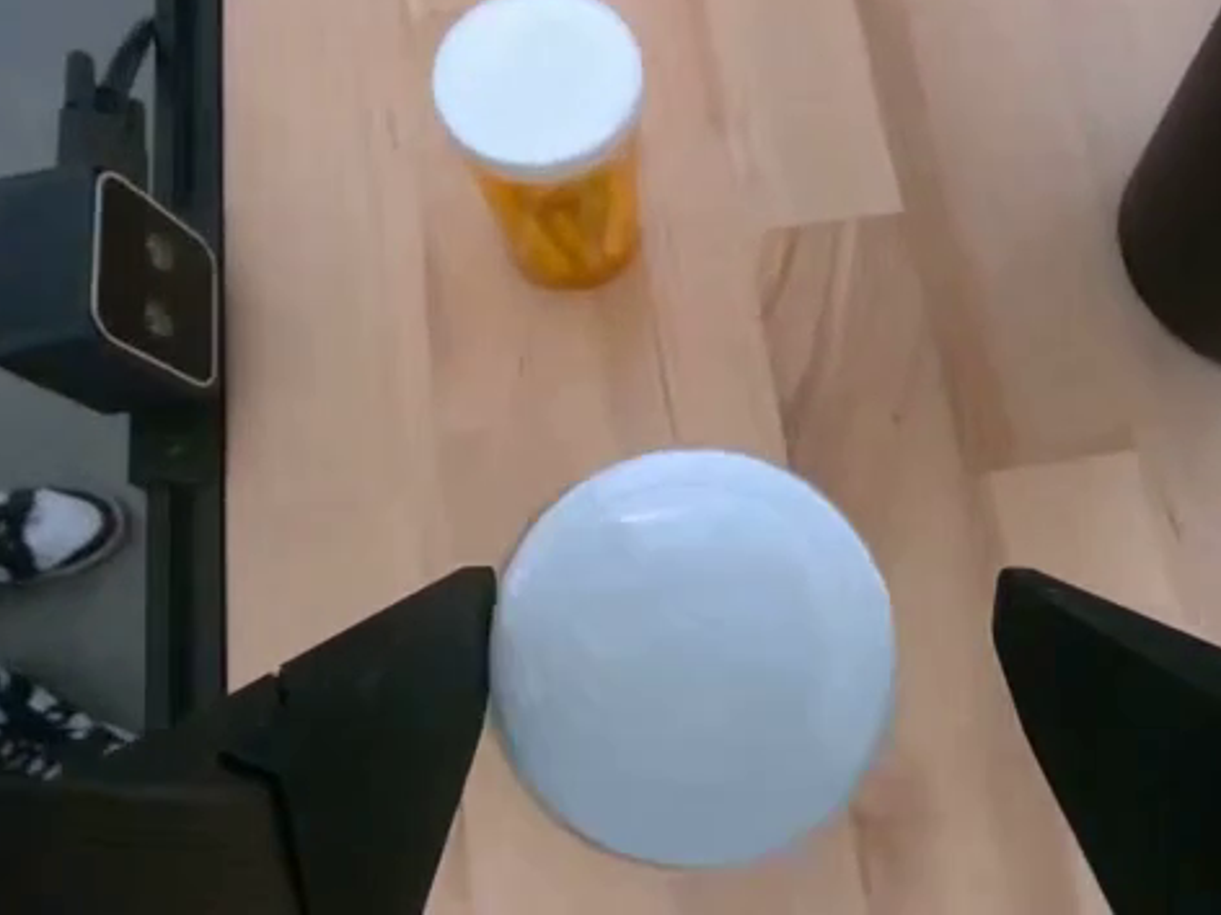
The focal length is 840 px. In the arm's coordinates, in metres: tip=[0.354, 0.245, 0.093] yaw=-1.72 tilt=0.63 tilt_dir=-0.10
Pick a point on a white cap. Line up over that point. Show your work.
White cap: pixel (536, 84)
Going straight down, the gripper lands at: (759, 595)
Error right in the image ≈ -0.041 m
Error up in the image ≈ 0.110 m
Image right, in the arm's axes = (cos(yaw), sin(yaw)) = (cos(-1.72), sin(-1.72)) = (-0.149, -0.989)
Image up, in the arm's axes = (-sin(yaw), cos(yaw)) = (0.989, -0.149)
Move = error right * image right + error up * image up = -0.041 * (-0.149, -0.989) + 0.110 * (0.989, -0.149) = (0.115, 0.024) m
Target = tip + move = (0.354, 0.245) + (0.115, 0.024) = (0.469, 0.269) m
Distance to move = sqrt(0.115^2 + 0.024^2) = 0.117 m
Lined up before the move (within 0.02 m)? 0.117 >= 0.02, so no
